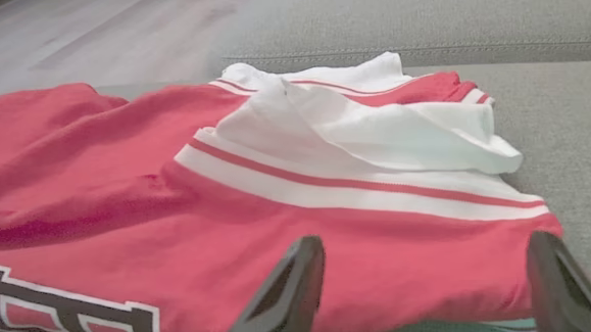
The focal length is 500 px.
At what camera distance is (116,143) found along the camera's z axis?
1.005ft

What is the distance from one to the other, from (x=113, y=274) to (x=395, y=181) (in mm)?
107

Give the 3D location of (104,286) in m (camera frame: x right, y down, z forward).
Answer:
(-0.064, 0.042, 0.190)

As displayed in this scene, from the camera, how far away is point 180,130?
303mm

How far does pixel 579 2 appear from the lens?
1.738 ft

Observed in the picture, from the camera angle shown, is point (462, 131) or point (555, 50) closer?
point (462, 131)

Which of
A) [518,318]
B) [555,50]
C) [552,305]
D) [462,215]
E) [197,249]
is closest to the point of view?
[552,305]

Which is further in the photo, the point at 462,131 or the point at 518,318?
the point at 462,131

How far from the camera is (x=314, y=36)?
0.579m

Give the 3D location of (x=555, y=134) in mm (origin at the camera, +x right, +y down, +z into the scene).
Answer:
(139, -19, 253)

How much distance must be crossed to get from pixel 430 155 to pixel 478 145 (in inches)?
0.89

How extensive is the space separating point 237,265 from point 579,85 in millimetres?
257

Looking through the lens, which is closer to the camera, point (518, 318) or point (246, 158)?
point (518, 318)

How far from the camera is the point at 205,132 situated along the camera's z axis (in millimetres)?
223

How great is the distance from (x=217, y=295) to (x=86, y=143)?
0.507 feet

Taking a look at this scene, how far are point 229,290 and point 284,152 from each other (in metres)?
0.058

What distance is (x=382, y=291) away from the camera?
0.506 feet

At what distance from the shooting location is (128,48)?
1845 mm

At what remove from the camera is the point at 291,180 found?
0.208 meters

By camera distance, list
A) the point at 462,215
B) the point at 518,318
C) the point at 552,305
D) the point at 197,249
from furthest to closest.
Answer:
the point at 197,249, the point at 462,215, the point at 518,318, the point at 552,305

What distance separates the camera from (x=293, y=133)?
0.206m

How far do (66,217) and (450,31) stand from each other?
428 millimetres

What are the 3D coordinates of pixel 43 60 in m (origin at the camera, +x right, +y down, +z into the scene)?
(-0.783, -0.328, 1.856)
